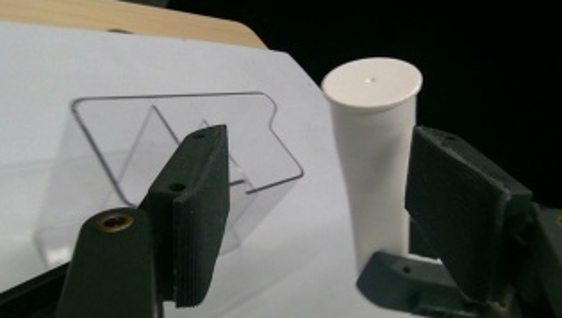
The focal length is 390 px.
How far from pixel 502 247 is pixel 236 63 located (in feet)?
1.45

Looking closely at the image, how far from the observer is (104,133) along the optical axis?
0.19 meters

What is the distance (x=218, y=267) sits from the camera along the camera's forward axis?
0.28 meters

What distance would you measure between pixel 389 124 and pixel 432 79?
0.93 m

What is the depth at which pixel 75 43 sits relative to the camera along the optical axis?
1.137ft

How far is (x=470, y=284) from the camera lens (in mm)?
74

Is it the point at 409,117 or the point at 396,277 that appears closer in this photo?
the point at 409,117

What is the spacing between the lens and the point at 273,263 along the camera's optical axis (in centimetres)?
30.4

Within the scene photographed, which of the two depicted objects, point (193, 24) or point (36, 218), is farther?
point (193, 24)

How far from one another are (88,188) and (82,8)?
341mm

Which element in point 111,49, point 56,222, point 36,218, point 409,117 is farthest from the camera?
point 111,49

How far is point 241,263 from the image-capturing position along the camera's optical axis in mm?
288

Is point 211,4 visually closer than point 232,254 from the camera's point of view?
No

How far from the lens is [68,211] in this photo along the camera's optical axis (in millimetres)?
188

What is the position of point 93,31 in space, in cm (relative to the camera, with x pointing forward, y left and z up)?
(37.0, 17.9, 12.2)

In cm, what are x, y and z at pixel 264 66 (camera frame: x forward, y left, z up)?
(51.4, 2.1, 12.3)

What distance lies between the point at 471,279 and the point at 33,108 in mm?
304

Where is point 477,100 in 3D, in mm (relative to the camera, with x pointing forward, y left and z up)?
(892, -463, 137)

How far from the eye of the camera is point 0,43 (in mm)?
302

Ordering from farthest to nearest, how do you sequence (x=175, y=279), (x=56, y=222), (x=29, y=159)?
(x=29, y=159)
(x=56, y=222)
(x=175, y=279)

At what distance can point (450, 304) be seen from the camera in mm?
141

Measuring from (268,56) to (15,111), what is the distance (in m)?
0.34
